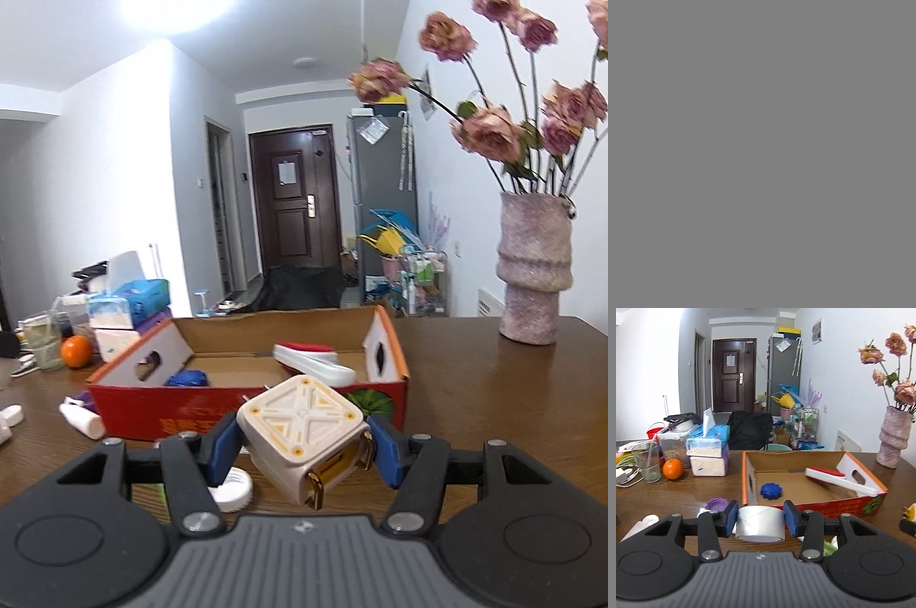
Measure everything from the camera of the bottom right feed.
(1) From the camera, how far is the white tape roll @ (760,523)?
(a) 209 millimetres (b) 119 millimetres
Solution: (b)
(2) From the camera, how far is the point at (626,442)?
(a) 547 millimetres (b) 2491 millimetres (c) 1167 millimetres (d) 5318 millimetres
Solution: (b)
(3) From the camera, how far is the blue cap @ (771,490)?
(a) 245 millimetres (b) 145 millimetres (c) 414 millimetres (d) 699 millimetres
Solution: (c)
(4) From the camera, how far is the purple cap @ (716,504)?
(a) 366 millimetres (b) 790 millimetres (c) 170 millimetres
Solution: (a)
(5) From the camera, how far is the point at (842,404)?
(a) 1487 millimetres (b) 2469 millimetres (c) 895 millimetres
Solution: (a)
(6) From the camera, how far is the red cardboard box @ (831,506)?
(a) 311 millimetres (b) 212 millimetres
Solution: (a)
